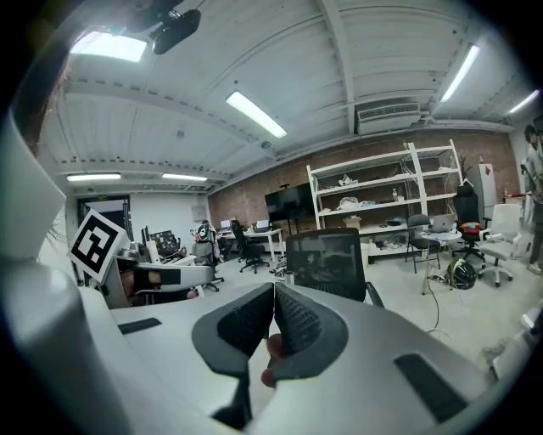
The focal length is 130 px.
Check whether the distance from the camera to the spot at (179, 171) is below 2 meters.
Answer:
no
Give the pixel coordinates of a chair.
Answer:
(327, 259)
